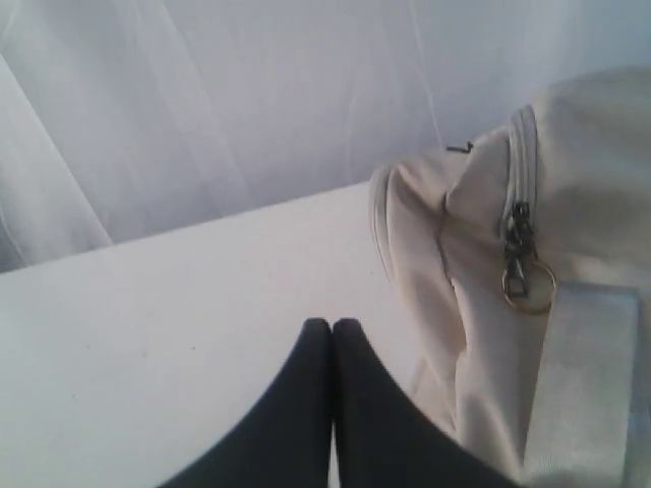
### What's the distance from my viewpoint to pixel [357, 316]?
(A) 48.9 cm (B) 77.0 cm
A

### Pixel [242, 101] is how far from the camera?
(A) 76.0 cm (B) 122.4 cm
A

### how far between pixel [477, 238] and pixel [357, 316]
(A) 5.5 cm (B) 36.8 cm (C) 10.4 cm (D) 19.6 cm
D

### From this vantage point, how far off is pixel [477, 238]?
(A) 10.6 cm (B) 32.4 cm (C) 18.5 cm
B

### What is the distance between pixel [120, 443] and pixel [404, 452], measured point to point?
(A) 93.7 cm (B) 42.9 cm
B

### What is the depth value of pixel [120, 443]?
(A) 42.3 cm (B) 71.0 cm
A

